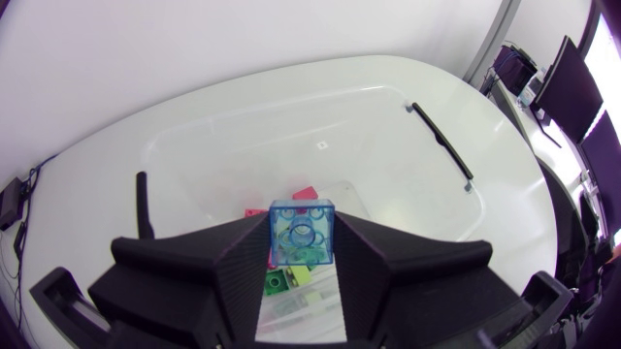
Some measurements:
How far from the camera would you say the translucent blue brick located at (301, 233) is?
0.100 m
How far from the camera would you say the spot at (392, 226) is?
0.322 m
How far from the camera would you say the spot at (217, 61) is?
0.452 m
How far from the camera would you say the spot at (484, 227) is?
0.328 m
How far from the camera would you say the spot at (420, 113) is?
0.212 m
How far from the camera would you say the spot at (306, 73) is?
0.536 m
